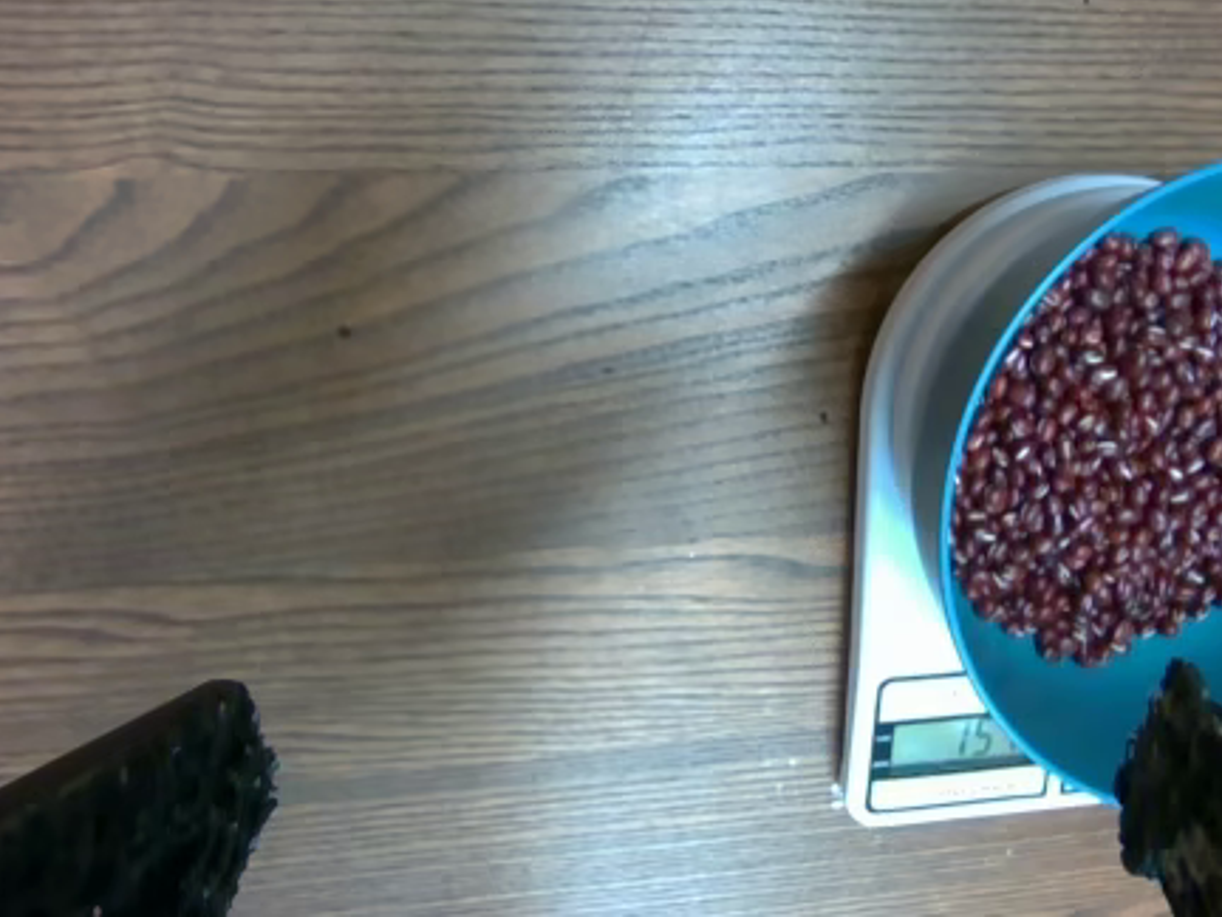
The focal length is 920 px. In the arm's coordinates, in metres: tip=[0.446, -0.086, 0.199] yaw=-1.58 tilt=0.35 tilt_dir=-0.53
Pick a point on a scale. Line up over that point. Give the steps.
Scale: pixel (934, 765)
Going straight down, the gripper lands at: (596, 416)
Gap right in the picture: about 0.115 m
Gap up in the picture: about -0.123 m
Picture right, in the arm's axes = (cos(yaw), sin(yaw)) = (cos(-1.58), sin(-1.58)) = (-0.009, -1.000)
Picture up, in the arm's axes = (-sin(yaw), cos(yaw)) = (1.000, -0.009)
Move = gap right * picture right + gap up * picture up = 0.115 * (-0.009, -1.000) + (-0.123) * (1.000, -0.009) = (-0.124, -0.114) m
Goal = tip + move = (0.446, -0.086) + (-0.124, -0.114) = (0.322, -0.200) m
Length of the move = sqrt((-0.124)^2 + (-0.114)^2) = 0.168 m
Lined up to begin with (within 0.02 m)? 0.168 >= 0.02, so no
